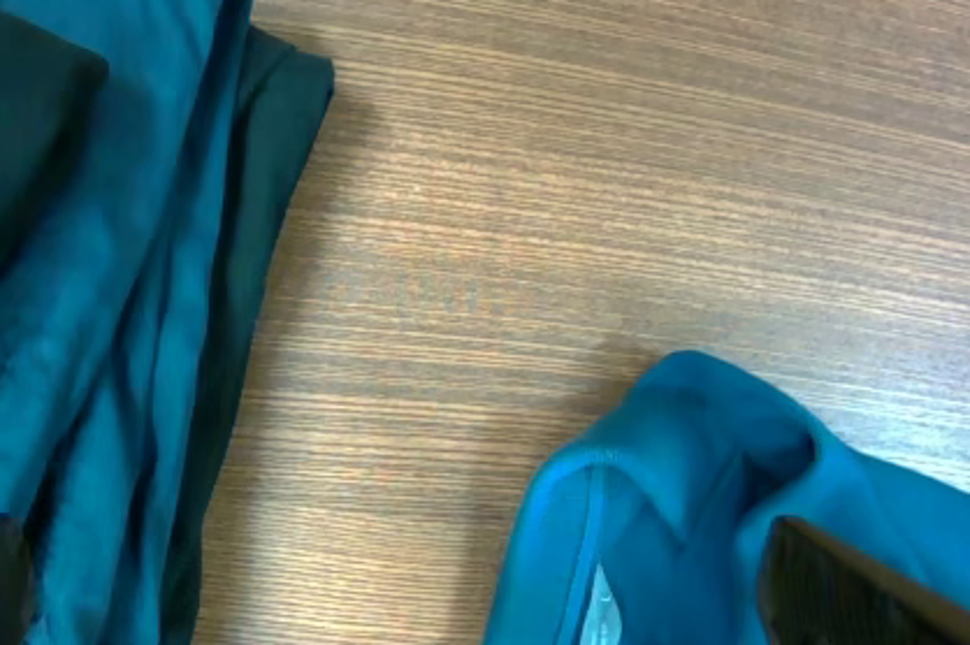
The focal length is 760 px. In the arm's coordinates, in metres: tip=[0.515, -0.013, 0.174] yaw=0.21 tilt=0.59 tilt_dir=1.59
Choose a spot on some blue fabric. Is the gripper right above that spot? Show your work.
Blue fabric: at (61, 390)
Going straight down, the gripper lands at: (335, 438)
Gap right in the picture ≈ -0.073 m
Gap up in the picture ≈ 0.019 m
Picture right, in the arm's axes = (cos(yaw), sin(yaw)) = (cos(0.21), sin(0.21)) = (0.978, 0.208)
Picture up, in the arm's axes = (-sin(yaw), cos(yaw)) = (-0.208, 0.978)
Move = gap right * picture right + gap up * picture up = -0.073 * (0.978, 0.208) + 0.019 * (-0.208, 0.978) = (-0.075, 0.003) m
New position = tip + move = (0.515, -0.013) + (-0.075, 0.003) = (0.440, -0.010) m
Length of the move = sqrt((-0.075)^2 + 0.003^2) = 0.075 m
Lined up (within 0.02 m)? 0.075 >= 0.02, so no
